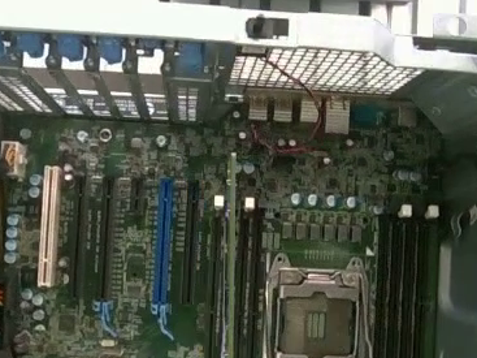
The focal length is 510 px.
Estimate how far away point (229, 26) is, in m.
0.23
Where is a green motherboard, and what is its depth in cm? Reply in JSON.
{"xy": [147, 207], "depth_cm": 38.2}
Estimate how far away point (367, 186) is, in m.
0.39
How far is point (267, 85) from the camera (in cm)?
34.5
